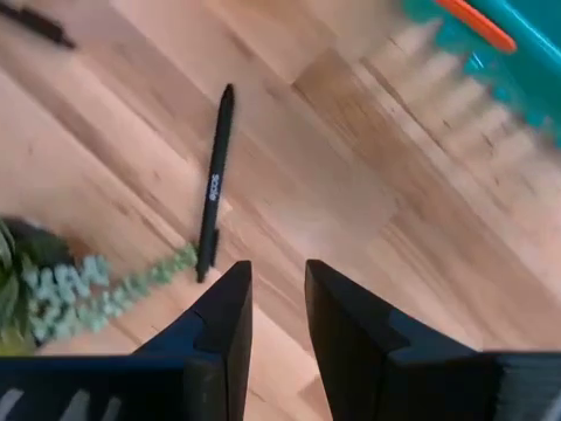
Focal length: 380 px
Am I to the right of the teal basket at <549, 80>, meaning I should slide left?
Nope.
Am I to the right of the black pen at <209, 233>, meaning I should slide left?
Yep.
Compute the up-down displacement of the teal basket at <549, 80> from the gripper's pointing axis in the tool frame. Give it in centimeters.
5.1 up
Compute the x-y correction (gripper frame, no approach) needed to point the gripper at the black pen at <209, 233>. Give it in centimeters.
3.8 left, 5.7 down
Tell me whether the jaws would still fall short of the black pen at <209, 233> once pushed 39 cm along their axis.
Nope.
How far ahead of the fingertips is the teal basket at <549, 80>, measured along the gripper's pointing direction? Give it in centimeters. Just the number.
7.8
